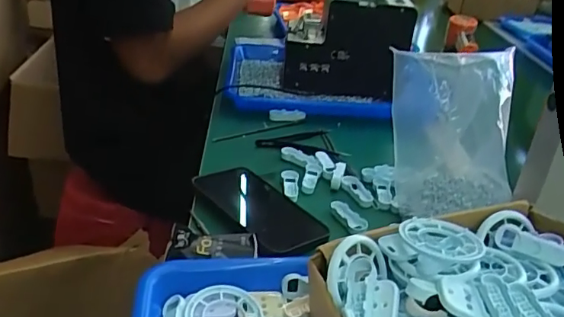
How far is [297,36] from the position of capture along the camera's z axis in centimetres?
76.9

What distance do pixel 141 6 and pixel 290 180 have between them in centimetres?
38.9

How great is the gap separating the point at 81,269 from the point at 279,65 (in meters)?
0.420

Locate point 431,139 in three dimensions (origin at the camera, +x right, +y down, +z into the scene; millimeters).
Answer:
(146, -18, 516)

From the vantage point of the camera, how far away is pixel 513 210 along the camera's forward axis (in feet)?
1.286

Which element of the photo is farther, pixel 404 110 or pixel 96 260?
pixel 96 260

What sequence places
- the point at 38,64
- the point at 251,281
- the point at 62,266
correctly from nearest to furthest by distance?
the point at 251,281, the point at 62,266, the point at 38,64

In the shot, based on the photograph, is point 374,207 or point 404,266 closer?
point 404,266

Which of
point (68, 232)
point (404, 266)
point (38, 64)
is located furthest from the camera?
point (38, 64)

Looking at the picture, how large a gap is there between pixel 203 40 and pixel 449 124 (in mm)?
467

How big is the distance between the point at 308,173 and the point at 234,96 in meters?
0.186

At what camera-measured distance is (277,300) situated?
41.2 cm

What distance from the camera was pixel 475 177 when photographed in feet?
1.742

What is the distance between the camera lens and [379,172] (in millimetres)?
589

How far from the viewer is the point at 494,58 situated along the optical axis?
45.6 centimetres

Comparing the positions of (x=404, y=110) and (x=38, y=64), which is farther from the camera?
(x=38, y=64)

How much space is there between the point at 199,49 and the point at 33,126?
1.917 ft

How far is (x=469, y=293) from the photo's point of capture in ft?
1.072

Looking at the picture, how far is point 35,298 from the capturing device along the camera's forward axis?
28.27 inches

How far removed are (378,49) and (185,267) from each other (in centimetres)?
43.4

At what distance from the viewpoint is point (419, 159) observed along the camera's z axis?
531 millimetres

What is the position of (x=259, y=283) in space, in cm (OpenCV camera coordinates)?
(-1.8, 9.9, 41.7)

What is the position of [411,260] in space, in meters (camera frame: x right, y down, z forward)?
(0.086, 0.068, 0.351)
